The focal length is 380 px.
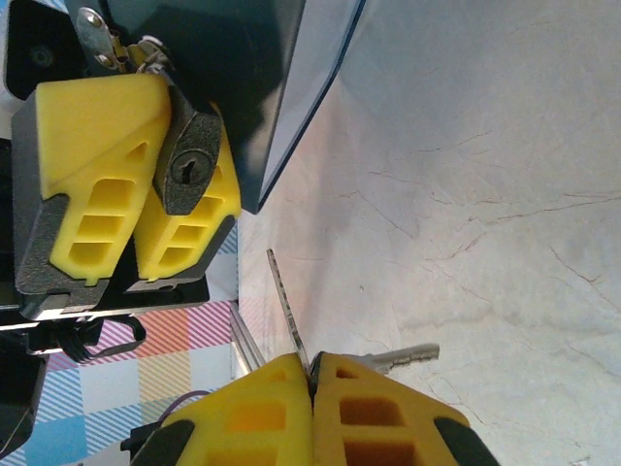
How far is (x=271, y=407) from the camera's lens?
71mm

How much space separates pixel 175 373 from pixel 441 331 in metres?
0.625

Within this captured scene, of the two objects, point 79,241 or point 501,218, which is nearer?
point 79,241

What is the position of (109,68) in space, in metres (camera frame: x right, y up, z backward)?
(-0.067, 0.056, -0.128)

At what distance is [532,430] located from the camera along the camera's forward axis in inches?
5.22

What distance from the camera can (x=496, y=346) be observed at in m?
0.145

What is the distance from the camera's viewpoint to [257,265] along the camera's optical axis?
488 mm

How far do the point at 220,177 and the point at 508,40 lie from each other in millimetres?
111

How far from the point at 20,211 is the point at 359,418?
10.2 cm

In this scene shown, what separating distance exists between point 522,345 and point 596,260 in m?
0.041

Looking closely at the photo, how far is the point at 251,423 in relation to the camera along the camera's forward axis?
0.073 meters

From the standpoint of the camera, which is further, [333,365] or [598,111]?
[598,111]

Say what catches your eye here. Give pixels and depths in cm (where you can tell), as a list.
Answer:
- key (283,296)
- padlock (189,165): 10.1 cm
- shackle (152,41): 11.4 cm

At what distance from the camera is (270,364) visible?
0.083 metres

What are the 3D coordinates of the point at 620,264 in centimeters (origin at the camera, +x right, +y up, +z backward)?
(8.7, -0.8, -10.4)

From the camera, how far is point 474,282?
0.153 metres

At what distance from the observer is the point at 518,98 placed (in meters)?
0.130

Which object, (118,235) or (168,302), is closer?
(118,235)
